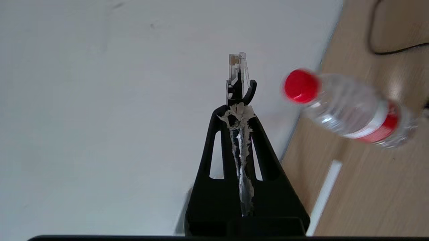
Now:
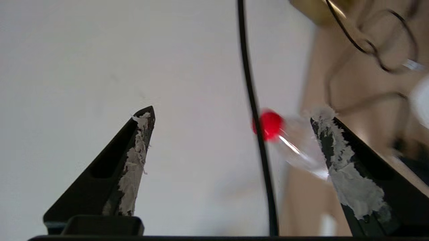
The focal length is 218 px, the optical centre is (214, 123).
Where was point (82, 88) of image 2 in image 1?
[86, 17]
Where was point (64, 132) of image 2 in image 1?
[77, 70]
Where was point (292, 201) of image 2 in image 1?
[303, 138]
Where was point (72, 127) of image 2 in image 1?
[84, 64]
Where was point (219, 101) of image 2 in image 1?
[241, 33]
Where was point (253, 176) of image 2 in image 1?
[269, 114]
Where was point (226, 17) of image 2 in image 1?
out of view
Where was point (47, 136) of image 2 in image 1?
[61, 75]
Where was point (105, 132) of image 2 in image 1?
[120, 70]
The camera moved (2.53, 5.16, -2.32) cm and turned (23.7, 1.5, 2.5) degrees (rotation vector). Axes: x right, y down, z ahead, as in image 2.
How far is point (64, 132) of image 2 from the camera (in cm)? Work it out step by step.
In image 1: (77, 70)
Lens distortion: small
Without the rotation = (77, 70) rotated by (-23.7, -1.5, -2.5) degrees = (70, 168)
Parallax in y = 168 − 132 = 36 px
Pixels from centre = 168 − 123 = 45 px
Depth = (focal length × move down − pixels from centre × move ahead) ÷ parallax = (218 × 5.16 − 45 × (-2.32)) ÷ 36 = (1124.88 − (-104.4)) ÷ 36 = 1229.28 ÷ 36 = 34.1 cm
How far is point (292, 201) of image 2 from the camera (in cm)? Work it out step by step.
In image 1: (303, 138)
Lens distortion: small
Without the rotation = (303, 138) rotated by (-23.7, -1.5, -2.5) degrees = (309, 232)
Parallax in y = 232 − 201 = 31 px
Pixels from centre = 232 − 123 = 109 px
Depth = (focal length × move down − pixels from centre × move ahead) ÷ parallax = (218 × 5.16 − 109 × (-2.32)) ÷ 31 = (1124.88 − (-252.88)) ÷ 31 = 1377.76 ÷ 31 = 44.4 cm
